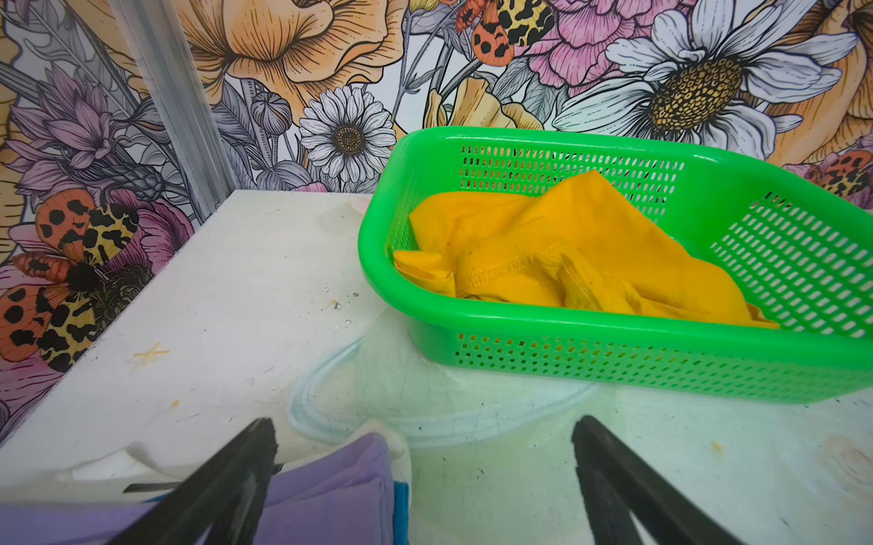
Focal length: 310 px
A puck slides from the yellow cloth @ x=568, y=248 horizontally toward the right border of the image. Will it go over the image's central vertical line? No.
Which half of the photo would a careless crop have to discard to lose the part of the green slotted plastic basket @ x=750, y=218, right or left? Right.
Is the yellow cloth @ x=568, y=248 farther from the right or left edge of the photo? Left.
